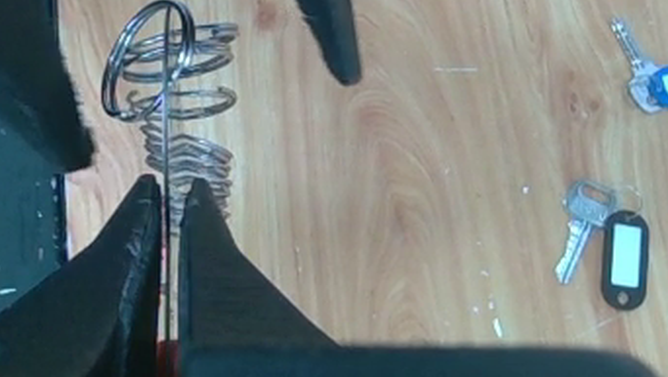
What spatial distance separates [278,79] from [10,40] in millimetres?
311

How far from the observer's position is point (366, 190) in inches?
17.43

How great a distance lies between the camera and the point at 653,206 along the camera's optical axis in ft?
1.482

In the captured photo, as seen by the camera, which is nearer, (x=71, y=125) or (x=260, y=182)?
(x=71, y=125)

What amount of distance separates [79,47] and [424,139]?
192 millimetres

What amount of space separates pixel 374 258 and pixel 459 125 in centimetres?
8.2

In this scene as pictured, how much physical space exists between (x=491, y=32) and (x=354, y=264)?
14.4cm

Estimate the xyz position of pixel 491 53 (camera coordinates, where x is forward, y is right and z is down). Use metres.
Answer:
(0.457, 0.082, -0.072)

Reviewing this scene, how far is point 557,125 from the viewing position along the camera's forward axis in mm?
454

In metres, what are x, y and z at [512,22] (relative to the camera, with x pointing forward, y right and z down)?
(0.460, 0.094, -0.090)

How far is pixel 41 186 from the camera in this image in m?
0.431

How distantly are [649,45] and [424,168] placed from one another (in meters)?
0.136

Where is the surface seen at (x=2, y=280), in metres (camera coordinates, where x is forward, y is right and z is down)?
(0.424, -0.171, 0.048)

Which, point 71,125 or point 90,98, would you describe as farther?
point 90,98

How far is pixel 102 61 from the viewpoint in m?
0.442

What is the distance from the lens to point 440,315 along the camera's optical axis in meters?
0.437

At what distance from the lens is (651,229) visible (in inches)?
17.73

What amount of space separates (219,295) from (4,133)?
15.03 inches

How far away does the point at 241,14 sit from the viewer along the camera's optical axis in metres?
0.451

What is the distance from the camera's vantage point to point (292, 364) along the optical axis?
1.36 inches
